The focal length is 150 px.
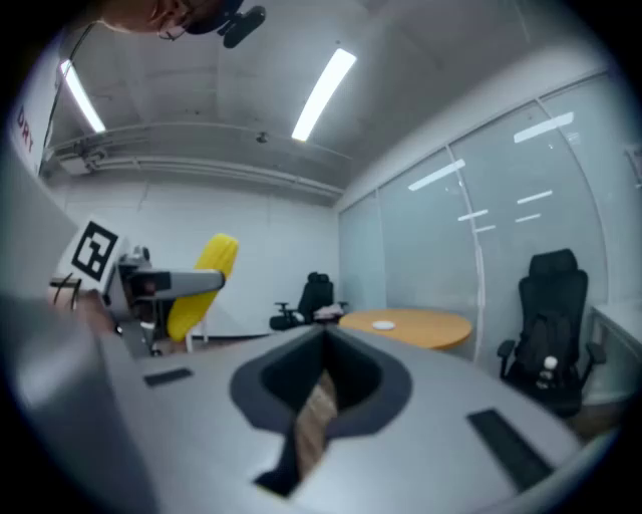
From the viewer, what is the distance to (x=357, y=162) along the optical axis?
2.458 meters

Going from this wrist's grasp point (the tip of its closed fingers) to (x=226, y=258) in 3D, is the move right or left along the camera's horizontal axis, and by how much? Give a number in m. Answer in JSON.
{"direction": "left", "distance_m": 0.122}

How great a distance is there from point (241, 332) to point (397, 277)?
2456mm

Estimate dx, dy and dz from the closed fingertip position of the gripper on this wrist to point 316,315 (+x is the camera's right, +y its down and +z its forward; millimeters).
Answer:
(-130, 902, 2093)

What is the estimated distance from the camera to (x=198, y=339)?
1761mm

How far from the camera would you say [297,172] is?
280.6 centimetres

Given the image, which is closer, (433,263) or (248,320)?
(433,263)

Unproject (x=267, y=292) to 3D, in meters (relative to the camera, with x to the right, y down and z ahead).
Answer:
(-0.967, 0.657, 2.376)

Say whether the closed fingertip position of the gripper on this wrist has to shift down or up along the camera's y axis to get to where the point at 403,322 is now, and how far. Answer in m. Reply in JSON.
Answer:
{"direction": "down", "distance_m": 0.470}

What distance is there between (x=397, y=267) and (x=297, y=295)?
67.82 inches

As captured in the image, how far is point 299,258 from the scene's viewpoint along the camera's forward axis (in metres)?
2.711

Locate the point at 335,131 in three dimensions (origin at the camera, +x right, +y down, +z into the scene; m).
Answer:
(0.177, -2.145, 2.223)

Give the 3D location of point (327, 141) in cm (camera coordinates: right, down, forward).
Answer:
(3.8, -210.2, 244.9)

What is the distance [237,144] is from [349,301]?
361.6cm

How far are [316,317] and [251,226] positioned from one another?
1869 millimetres

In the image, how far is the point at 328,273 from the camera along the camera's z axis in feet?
9.432

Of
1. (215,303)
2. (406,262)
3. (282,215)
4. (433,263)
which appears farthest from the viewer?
(282,215)

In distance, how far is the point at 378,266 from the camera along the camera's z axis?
77.31 inches

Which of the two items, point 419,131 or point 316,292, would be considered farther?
point 316,292

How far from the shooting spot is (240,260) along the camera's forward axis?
2.280 meters

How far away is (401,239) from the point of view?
1658 millimetres

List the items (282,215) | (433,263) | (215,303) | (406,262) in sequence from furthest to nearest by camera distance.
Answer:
(282,215) > (215,303) > (406,262) > (433,263)

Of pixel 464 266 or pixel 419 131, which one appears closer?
pixel 464 266

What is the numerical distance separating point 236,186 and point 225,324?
7.923 ft

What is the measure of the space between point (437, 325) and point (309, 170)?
327.2cm

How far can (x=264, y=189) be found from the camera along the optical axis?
8.729ft

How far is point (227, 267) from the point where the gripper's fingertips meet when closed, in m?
0.148
